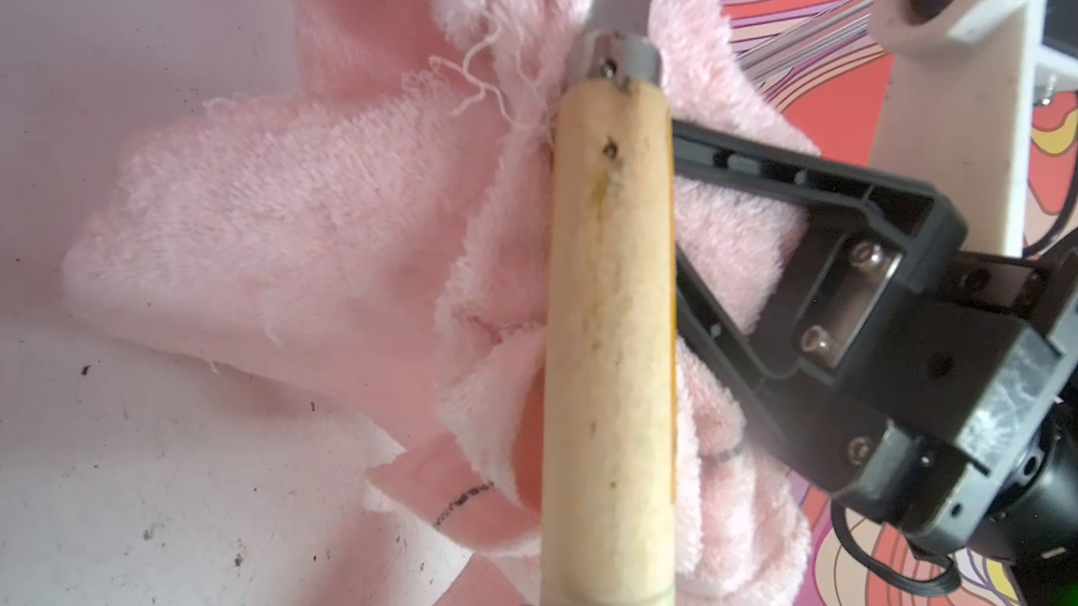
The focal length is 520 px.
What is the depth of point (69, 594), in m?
0.154
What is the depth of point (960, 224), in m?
0.120
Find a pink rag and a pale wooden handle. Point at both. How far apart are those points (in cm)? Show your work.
Pink rag: at (319, 243), depth ≈ 11.6 cm
Pale wooden handle: at (608, 369), depth ≈ 8.2 cm
Difference in the image plane ≈ 6.9 cm
Depth difference = 11.6 - 8.2 = 3.4 cm
Distance = √(difference in the image plane² + depth difference²) = √(6.9² + 3.4²) = 7.7 cm
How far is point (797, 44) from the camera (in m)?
0.755
